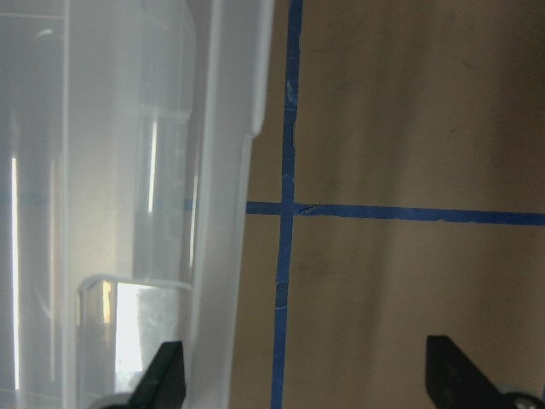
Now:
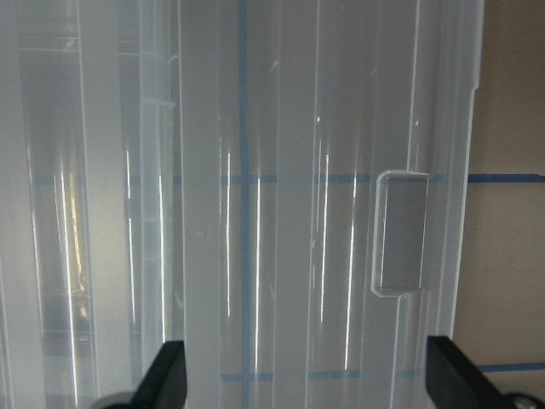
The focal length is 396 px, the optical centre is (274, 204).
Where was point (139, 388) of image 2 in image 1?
on the gripper
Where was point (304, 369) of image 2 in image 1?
out of view
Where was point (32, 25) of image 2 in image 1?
out of view
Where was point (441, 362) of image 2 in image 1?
on the gripper
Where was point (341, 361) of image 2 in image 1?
out of view
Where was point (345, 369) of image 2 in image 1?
out of view
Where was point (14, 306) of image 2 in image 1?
out of view
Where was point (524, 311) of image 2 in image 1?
out of view
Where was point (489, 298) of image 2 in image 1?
out of view
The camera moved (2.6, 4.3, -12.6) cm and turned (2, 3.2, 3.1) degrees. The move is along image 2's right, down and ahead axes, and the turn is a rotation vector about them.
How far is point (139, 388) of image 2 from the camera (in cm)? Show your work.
Same point in image 1: it moves with the camera, so can't triangulate
Depth by eye ≈ 11.4 cm
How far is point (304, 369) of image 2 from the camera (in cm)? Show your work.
Same point in image 1: out of view, so can't triangulate
Depth by eye ≈ 48.2 cm
